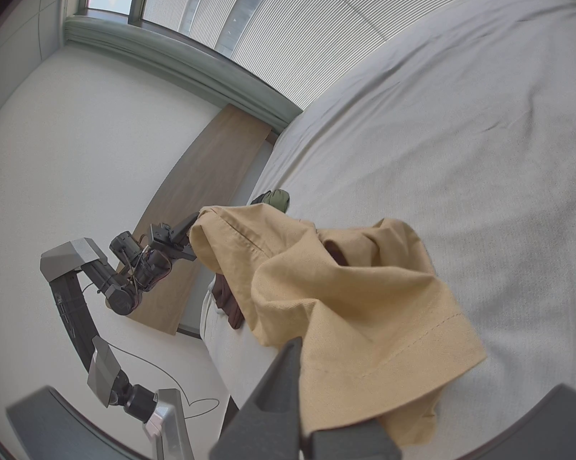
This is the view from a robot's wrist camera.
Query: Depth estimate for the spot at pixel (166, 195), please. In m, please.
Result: 0.923 m
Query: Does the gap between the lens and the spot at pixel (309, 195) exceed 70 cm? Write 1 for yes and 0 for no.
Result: 0
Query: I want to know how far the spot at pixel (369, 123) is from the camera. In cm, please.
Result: 35.5 cm
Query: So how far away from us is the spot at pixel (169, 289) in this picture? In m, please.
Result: 0.806 m
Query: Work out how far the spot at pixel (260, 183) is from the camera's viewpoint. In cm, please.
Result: 100.7 cm
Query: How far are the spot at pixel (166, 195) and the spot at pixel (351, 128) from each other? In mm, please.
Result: 961 mm
